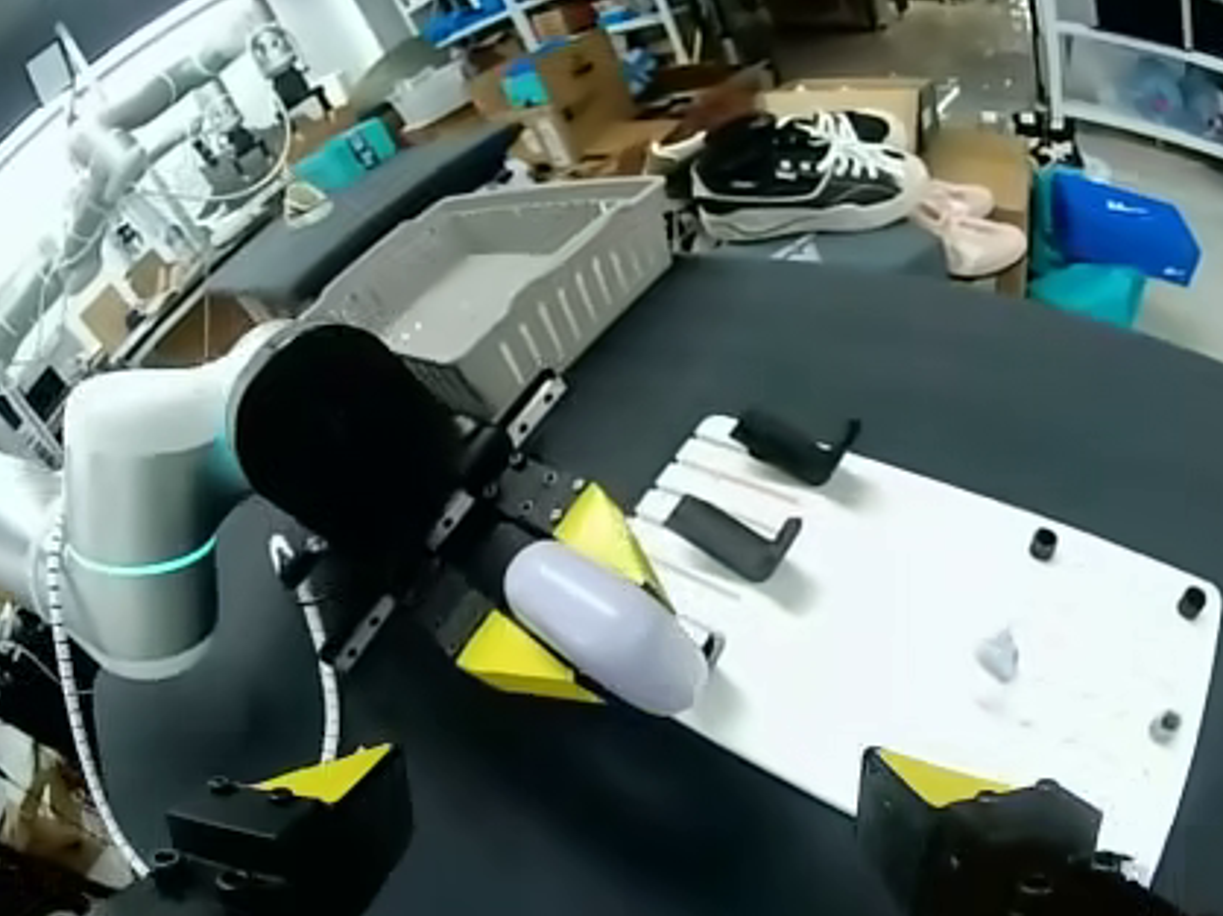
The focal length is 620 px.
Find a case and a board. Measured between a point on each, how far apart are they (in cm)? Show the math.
Case: at (598, 624), depth ≈ 13.5 cm
Board: at (949, 589), depth ≈ 24.4 cm
Offset across the image ≈ 14.5 cm
Depth offset = 24.4 - 13.5 = 10.9 cm
Total distance = √(offset across the image² + depth offset²) = √(14.5² + 10.9²) = 18.1 cm
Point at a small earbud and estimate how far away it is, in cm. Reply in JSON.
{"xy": [1002, 659], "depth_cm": 18.9}
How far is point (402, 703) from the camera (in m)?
0.319
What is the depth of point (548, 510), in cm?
18.3
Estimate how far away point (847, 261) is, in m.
0.633
